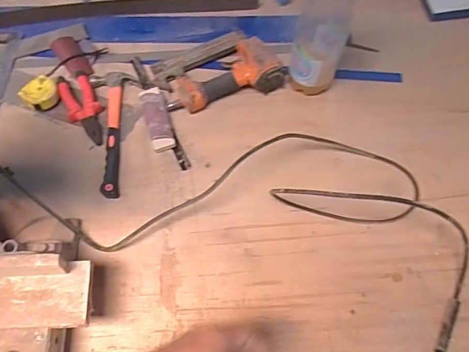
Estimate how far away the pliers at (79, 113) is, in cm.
78.4
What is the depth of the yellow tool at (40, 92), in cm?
80.0
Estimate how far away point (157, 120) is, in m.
0.746
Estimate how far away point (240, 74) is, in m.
0.766
